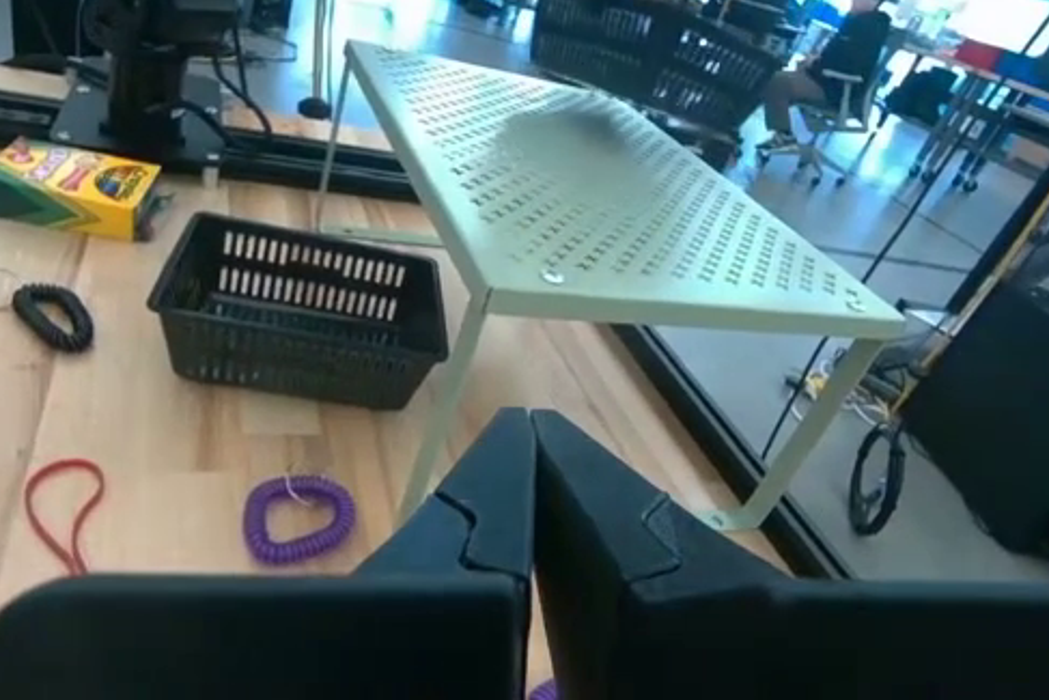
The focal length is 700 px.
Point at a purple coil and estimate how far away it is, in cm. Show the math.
Pixel: (278, 552)
Endpoints: (244, 520), (354, 520)
Size in the image = 354 - 244 = 110 px
Actual size ~ 5.0 cm
Distance = focal length * actual size / size in the image = 700 * 5.0 / 110 = 31.8 cm
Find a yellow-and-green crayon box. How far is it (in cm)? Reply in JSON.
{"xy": [59, 186], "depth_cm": 46.0}
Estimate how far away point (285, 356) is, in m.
0.374
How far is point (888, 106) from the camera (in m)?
4.037
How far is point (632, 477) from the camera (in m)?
0.080
